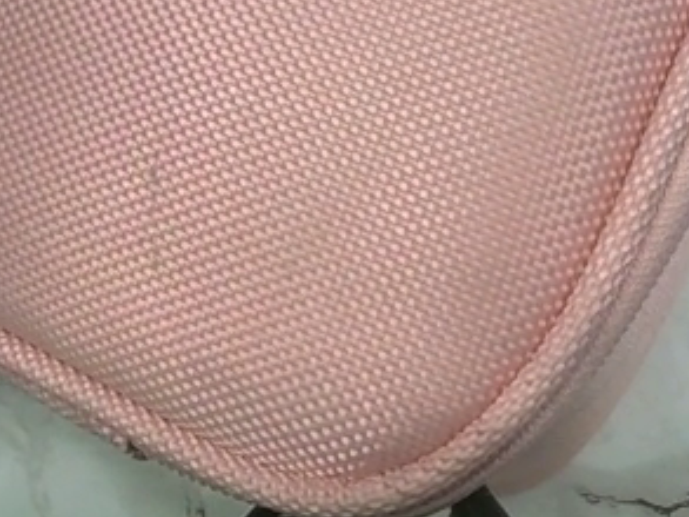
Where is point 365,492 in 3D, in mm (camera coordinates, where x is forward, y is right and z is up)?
(102, 2, -26)

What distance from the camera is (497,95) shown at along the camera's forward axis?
108 millimetres

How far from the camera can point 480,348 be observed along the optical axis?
102mm

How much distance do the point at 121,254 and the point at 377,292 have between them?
0.108 ft

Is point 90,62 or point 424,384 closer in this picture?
point 424,384

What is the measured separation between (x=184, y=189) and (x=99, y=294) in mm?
17

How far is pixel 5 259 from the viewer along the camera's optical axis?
12.3 cm

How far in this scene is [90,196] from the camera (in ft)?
0.391

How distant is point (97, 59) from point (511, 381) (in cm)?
6.6

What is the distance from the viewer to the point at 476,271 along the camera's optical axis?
0.103 metres

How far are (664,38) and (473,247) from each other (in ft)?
0.107

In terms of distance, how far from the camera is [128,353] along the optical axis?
0.373ft

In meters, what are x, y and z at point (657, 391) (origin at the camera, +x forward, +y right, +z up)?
(0.187, 0.065, -0.028)

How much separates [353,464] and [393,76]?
0.148 feet

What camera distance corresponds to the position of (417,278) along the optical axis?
104 mm

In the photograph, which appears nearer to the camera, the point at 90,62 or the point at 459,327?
the point at 459,327

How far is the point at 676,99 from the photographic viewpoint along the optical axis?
10.4 centimetres

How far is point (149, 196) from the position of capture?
116 mm

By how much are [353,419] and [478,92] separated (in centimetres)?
4.0

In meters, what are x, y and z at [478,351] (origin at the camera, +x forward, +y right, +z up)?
(0.102, 0.015, -0.010)
